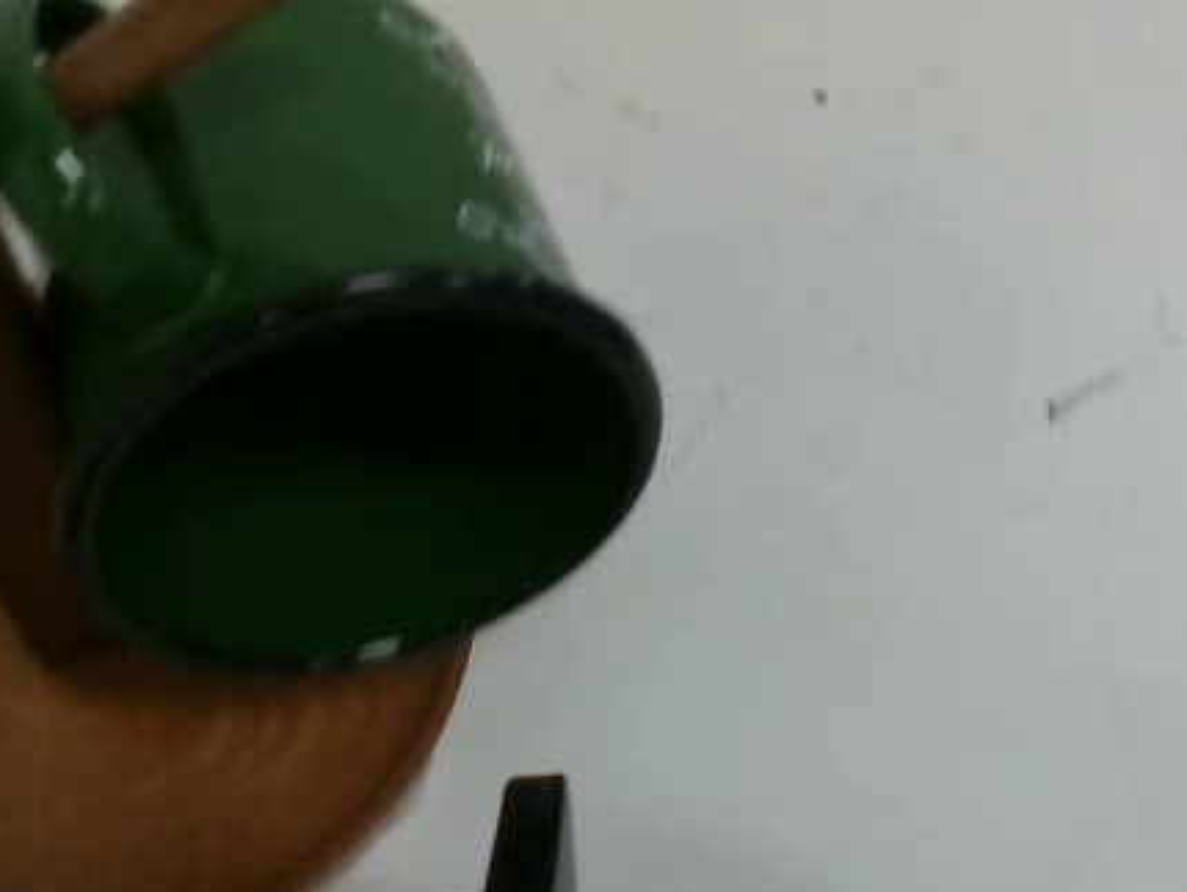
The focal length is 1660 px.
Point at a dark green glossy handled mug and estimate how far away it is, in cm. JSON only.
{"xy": [360, 423], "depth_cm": 27.6}
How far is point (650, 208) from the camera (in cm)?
38.9
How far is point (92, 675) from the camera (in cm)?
31.3
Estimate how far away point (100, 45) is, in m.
0.207
